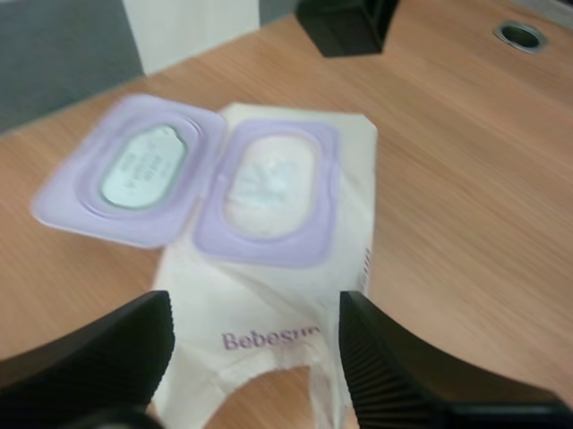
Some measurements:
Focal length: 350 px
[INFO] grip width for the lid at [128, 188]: 7.3 cm.
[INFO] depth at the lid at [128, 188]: 17.9 cm.
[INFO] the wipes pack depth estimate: 18.1 cm.
